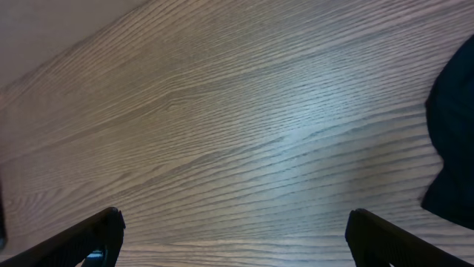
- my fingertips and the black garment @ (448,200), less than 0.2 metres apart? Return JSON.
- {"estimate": false}
